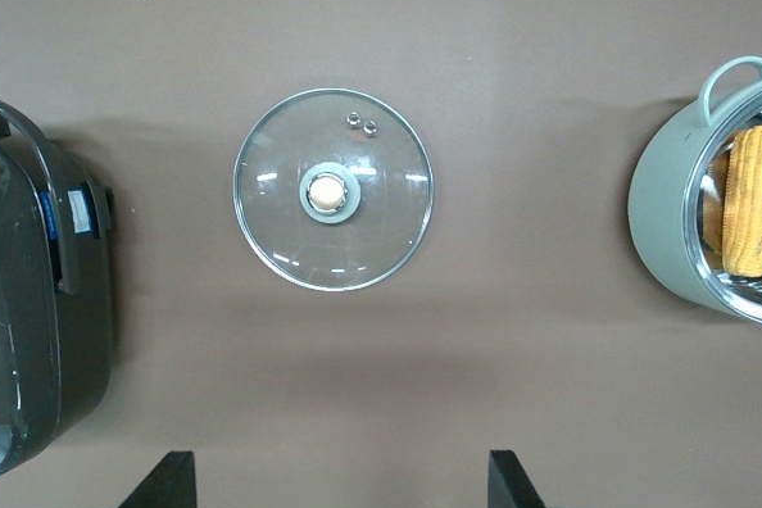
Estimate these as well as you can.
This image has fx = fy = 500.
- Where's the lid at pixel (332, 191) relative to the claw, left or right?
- Left
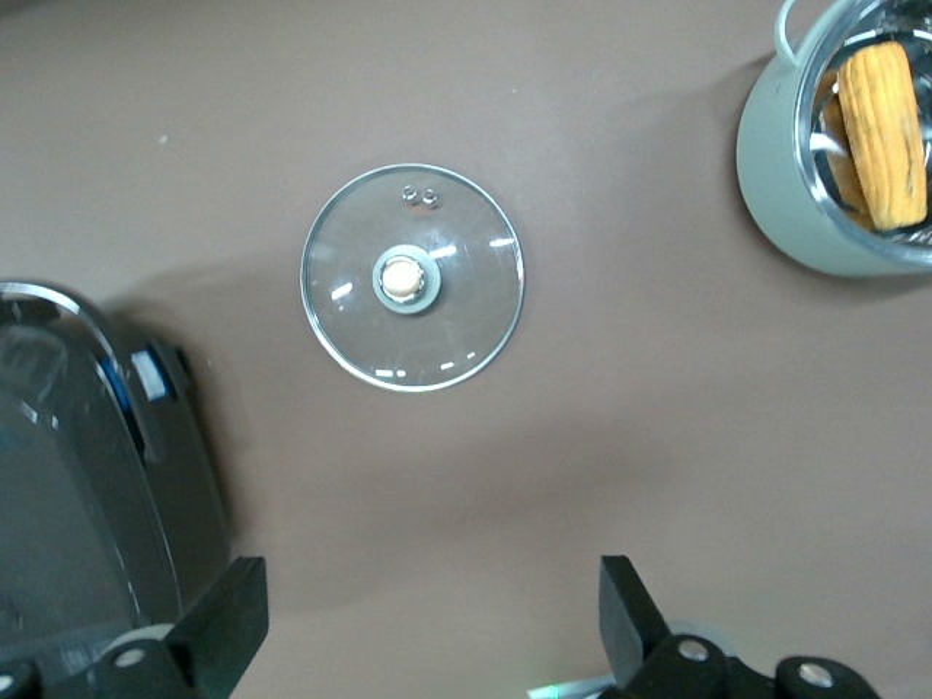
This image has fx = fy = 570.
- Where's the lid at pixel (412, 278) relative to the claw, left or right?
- Left
